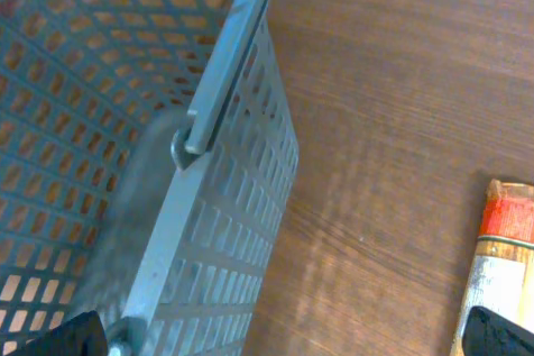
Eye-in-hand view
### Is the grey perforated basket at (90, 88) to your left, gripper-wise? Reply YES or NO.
YES

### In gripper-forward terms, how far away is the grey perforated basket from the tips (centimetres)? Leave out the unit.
33.2

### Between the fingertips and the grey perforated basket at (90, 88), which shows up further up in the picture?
the grey perforated basket at (90, 88)

